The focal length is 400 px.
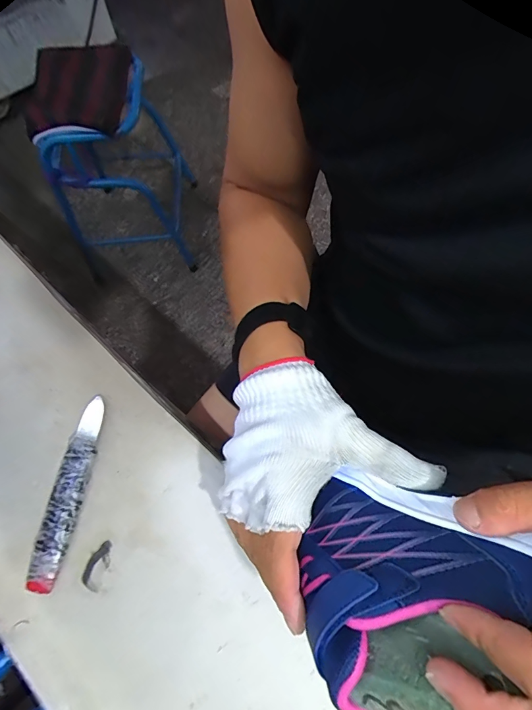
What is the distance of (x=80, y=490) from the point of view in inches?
14.10

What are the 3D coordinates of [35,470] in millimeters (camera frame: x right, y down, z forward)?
(-218, 109, 375)

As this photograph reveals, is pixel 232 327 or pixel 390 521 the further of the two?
pixel 232 327

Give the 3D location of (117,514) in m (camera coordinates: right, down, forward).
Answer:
(-0.135, 0.145, 0.362)

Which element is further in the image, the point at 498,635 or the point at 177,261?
the point at 177,261

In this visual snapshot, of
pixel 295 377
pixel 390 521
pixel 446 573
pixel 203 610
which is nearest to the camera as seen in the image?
pixel 446 573

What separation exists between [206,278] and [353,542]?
1160 mm

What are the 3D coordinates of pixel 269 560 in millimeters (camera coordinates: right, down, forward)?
(2, 124, 239)

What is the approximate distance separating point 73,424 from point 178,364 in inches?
30.96

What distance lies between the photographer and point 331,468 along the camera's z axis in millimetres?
267

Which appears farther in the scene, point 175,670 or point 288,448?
point 175,670

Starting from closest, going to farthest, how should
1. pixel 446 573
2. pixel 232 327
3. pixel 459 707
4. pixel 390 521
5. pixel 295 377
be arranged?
pixel 459 707, pixel 446 573, pixel 390 521, pixel 295 377, pixel 232 327

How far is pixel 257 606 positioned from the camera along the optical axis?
1.093 feet

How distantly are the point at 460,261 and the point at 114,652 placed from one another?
39.2 centimetres

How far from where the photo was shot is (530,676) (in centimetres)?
14.9

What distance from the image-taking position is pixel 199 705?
12.12 inches

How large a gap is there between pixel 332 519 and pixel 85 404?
26.4 centimetres

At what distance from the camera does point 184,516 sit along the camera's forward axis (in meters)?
0.36

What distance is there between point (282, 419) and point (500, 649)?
15.9 cm

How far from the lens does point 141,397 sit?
0.41 m

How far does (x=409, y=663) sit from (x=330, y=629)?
4.0 centimetres

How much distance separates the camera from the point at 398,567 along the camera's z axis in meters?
0.22

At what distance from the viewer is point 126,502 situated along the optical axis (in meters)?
0.36
